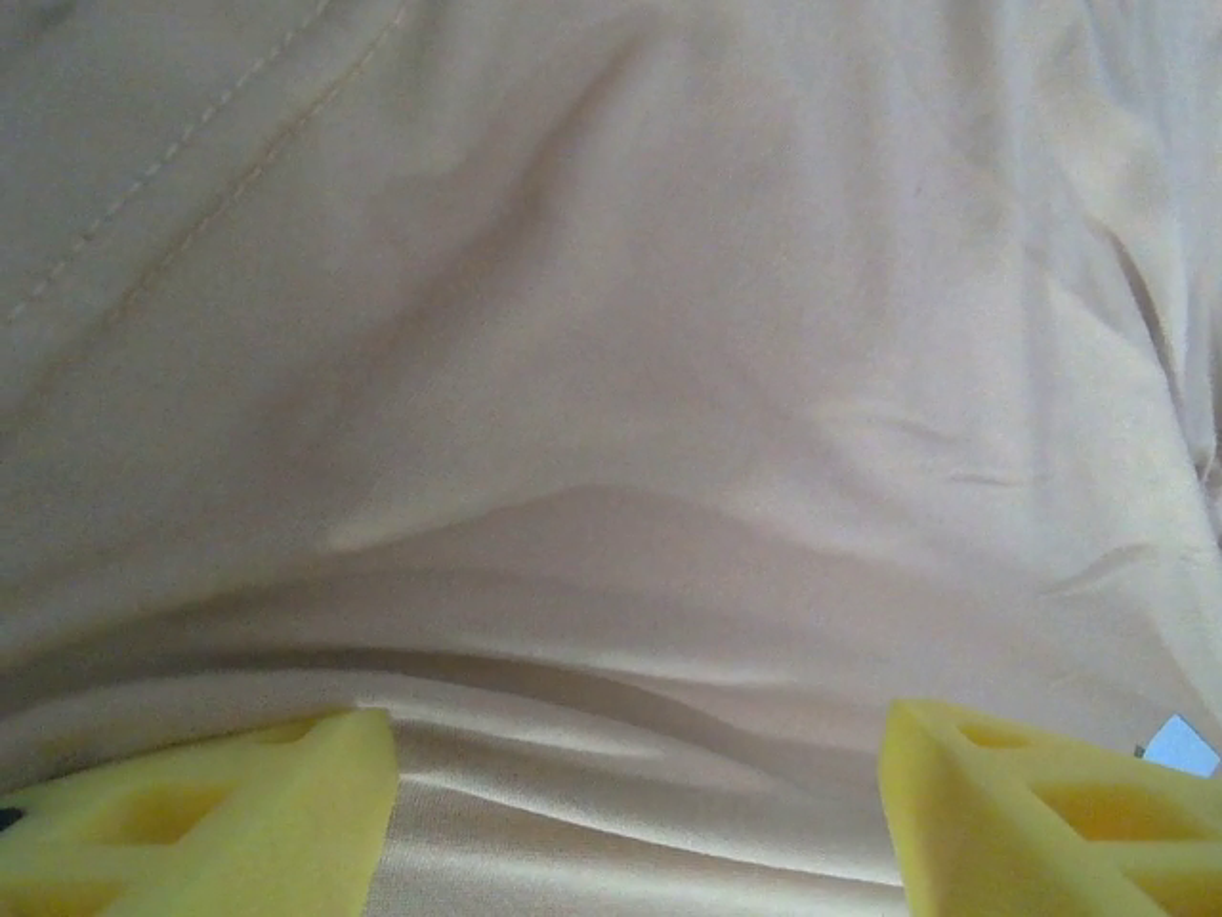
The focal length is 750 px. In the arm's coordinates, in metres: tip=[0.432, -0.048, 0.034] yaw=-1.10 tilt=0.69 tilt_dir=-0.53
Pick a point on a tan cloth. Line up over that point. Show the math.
Tan cloth: pixel (625, 390)
Going straight down, the gripper lands at: (551, 687)
Offset right in the picture ≈ 0.012 m
Offset up in the picture ≈ 0.043 m
Picture right, in the arm's axes = (cos(yaw), sin(yaw)) = (cos(-1.10), sin(-1.10)) = (0.454, -0.891)
Picture up, in the arm's axes = (-sin(yaw), cos(yaw)) = (0.891, 0.454)
Move = offset right × picture right + offset up × picture up = 0.012 × (0.454, -0.891) + 0.043 × (0.891, 0.454) = (0.044, 0.009) m
Goal = tip + move = (0.432, -0.048) + (0.044, 0.009) = (0.476, -0.039) m
Distance to move = √(0.044² + 0.009²) = 0.045 m
Lined up before the move (within 0.02 m)? 0.045 ≥ 0.02, so no
